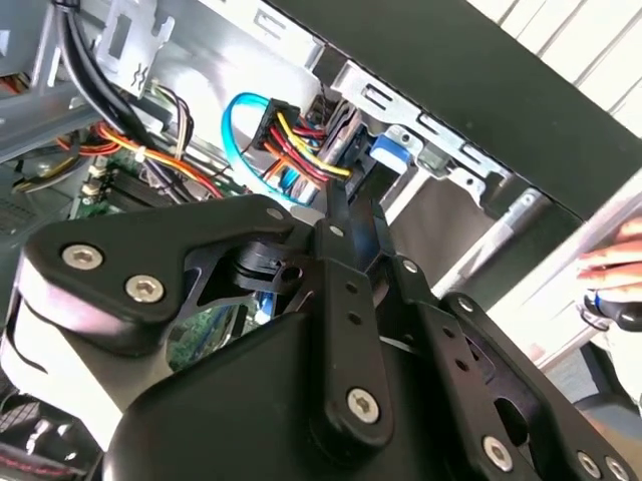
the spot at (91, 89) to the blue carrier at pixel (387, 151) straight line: 6.3 inches
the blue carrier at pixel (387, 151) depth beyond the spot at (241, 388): 4.1 inches
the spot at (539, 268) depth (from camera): 7.0 inches
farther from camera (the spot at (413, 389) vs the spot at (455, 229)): The spot at (455, 229)
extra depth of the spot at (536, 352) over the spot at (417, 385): 14.1 inches
